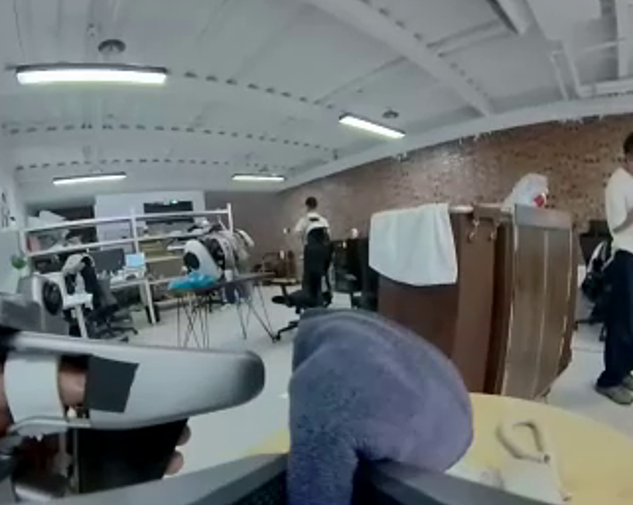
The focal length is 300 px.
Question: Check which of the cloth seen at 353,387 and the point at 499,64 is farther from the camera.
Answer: point at 499,64

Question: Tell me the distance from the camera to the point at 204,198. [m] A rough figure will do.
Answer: 5.7

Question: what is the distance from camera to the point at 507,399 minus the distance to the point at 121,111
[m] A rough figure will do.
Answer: -2.9

